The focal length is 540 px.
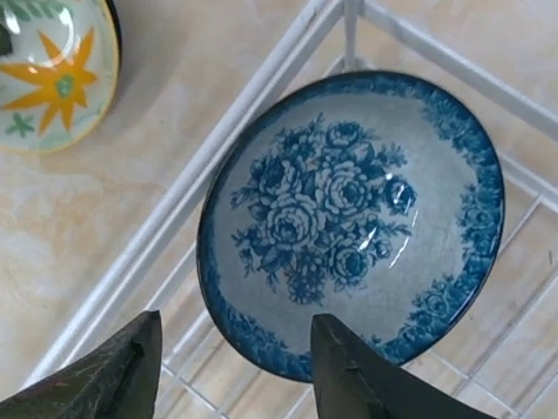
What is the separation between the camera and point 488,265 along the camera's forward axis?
21.3cm

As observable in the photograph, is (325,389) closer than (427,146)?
Yes

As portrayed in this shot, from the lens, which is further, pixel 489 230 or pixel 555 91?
pixel 555 91

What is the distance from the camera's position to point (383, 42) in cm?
30.5

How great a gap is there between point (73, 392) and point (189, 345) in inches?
8.60

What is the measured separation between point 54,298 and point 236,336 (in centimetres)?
17.1

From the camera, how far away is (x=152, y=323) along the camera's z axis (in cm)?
13.8

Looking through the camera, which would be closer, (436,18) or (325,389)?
(325,389)

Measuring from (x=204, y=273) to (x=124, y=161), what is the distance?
159mm

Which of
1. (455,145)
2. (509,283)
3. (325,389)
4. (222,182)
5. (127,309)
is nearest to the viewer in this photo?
(325,389)

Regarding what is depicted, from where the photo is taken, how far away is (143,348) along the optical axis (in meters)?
0.121

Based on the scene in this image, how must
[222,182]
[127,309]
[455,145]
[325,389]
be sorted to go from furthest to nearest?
[127,309] → [455,145] → [222,182] → [325,389]

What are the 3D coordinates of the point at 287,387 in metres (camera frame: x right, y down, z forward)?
(0.004, 0.098, 0.290)

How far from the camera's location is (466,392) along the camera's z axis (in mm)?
279

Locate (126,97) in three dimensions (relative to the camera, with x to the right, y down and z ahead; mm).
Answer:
(-91, -66, 320)

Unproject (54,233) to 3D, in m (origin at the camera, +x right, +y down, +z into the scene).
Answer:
(-0.135, 0.014, 0.317)

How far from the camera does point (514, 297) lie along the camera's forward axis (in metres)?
0.282

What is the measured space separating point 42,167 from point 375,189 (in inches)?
8.03

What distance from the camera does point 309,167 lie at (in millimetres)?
230

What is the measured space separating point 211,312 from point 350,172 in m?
0.091

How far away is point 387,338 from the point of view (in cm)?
22.2

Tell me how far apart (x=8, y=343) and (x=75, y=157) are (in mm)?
120

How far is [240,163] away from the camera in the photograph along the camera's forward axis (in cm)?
19.1
